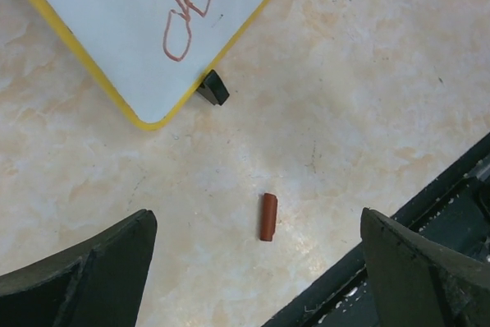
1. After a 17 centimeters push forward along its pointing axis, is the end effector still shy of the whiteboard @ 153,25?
No
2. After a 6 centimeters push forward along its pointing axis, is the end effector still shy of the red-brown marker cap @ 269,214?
Yes
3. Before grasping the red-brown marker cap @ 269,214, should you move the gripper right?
Yes
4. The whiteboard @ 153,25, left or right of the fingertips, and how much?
0.067 meters to the left, more or less.
